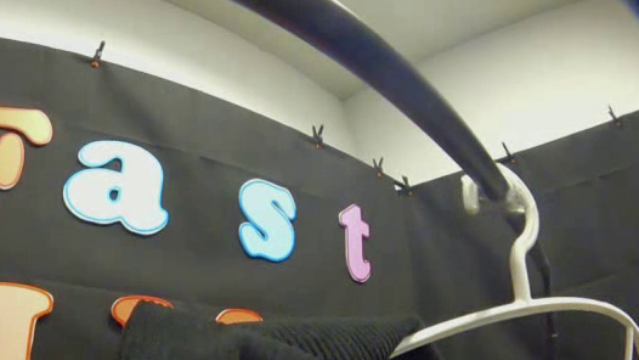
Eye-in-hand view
The distance between the lens and pixel (400, 39) is 2.16 metres.
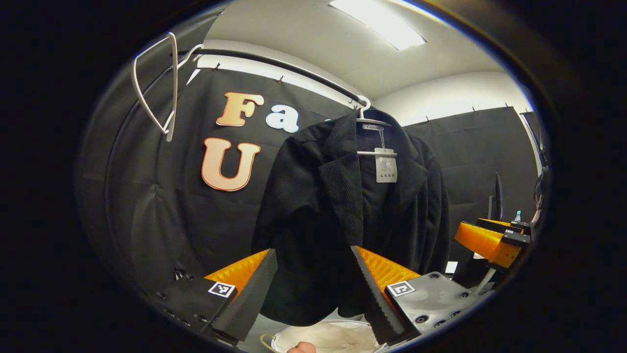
The distance between the lens and pixel (232, 99) is 0.75 metres.
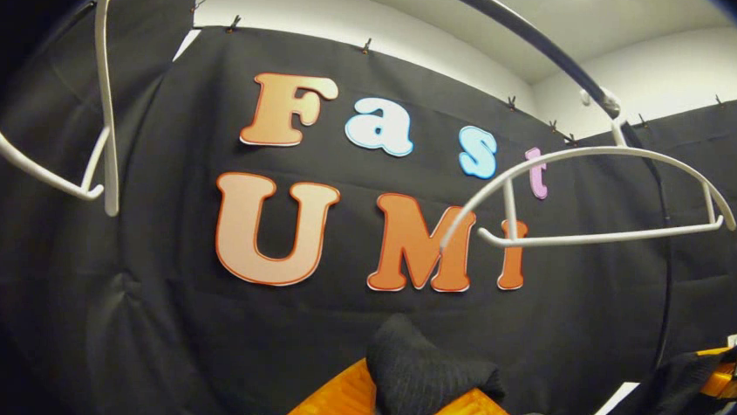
The distance between the lens and pixel (218, 96) is 0.65 metres.
